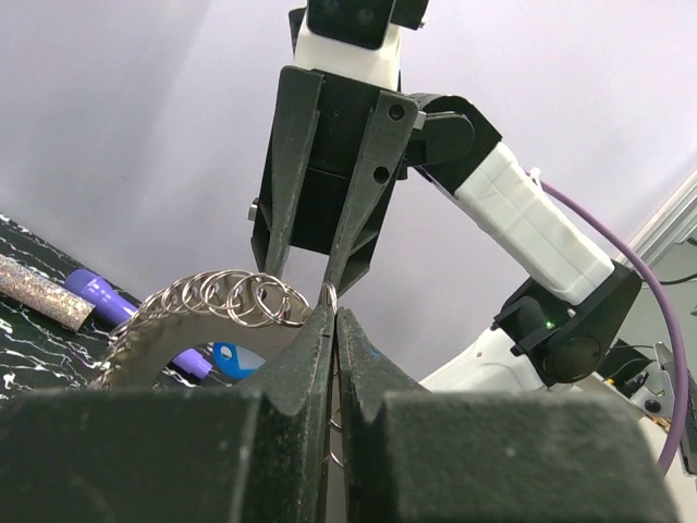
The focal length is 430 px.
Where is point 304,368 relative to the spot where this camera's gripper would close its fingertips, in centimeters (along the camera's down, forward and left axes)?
(0.4, -6.0, 0.6)

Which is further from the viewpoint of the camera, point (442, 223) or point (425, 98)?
point (442, 223)

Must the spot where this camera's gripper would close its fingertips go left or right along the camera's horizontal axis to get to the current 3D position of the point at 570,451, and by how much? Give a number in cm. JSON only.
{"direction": "right", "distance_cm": 1.9}

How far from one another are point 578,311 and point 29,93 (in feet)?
2.685

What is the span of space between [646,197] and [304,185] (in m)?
0.659

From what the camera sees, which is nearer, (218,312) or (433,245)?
(218,312)

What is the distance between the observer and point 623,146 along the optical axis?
642mm

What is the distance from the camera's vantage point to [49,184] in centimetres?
68.9

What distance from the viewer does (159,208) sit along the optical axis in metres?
0.685

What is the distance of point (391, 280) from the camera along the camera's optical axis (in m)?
0.708

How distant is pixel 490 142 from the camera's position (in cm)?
32.1

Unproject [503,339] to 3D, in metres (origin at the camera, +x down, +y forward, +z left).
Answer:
(0.078, 0.446, -0.171)

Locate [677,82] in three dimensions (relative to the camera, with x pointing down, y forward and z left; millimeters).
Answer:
(-267, 616, -493)

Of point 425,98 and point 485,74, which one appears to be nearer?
point 425,98

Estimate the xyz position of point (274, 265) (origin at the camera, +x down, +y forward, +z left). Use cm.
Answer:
(0.0, 19.9, 3.1)

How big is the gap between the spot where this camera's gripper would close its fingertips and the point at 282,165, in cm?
9.6

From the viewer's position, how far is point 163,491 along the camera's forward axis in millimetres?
29

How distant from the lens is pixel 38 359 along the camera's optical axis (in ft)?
1.581

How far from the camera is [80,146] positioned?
0.671m

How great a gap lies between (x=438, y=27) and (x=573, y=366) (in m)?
0.482

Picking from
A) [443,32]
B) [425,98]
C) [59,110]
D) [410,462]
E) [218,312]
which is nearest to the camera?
[410,462]

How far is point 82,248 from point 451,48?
26.20 inches

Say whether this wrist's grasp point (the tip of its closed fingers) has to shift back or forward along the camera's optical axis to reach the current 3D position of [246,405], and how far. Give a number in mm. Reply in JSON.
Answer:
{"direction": "back", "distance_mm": 116}

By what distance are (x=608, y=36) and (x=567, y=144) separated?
15.2 centimetres

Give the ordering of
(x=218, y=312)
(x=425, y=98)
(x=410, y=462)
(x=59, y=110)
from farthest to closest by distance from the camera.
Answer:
1. (x=59, y=110)
2. (x=425, y=98)
3. (x=218, y=312)
4. (x=410, y=462)

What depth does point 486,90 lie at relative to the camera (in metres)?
0.623

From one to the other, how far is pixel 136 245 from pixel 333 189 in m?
0.568
